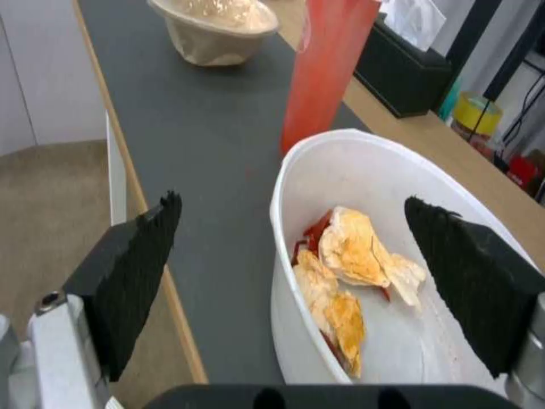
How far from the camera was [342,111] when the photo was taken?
52.1 centimetres

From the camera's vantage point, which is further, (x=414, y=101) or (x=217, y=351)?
(x=414, y=101)

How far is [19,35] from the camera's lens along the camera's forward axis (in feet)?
3.282

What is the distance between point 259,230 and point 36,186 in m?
1.249

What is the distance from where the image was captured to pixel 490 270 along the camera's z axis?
0.080m

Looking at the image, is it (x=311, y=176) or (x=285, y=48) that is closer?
(x=311, y=176)

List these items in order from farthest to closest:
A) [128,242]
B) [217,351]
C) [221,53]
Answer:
[221,53] > [217,351] > [128,242]

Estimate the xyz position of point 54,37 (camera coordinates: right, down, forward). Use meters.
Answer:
(-0.843, -0.484, 1.053)

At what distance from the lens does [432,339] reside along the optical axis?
0.261 meters

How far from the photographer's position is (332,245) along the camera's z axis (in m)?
0.282

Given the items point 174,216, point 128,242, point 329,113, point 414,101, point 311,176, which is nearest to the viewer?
point 128,242

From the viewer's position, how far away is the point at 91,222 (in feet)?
3.560

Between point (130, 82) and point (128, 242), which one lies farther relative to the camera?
point (130, 82)

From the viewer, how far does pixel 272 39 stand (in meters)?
0.625

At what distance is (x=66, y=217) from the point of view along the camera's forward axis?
1.072 meters

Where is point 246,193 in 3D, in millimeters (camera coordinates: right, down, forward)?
(-31, -10, 330)

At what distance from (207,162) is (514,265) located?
0.308 m

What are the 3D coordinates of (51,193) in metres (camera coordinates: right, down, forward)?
(-0.902, -0.033, 1.111)

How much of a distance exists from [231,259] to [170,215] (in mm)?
162

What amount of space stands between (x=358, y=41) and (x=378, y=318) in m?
0.215

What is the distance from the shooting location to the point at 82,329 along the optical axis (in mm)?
67

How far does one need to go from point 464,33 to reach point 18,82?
5.011ft

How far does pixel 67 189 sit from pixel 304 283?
126.0cm
